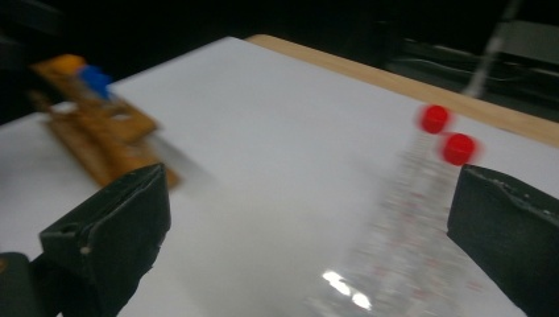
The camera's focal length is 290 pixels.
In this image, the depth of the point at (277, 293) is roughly 23cm.
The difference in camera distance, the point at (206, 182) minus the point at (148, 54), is -63cm.
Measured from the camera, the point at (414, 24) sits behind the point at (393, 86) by 145cm.
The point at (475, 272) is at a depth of 24cm.
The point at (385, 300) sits 22cm from the camera.
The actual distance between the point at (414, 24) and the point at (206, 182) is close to 213cm.
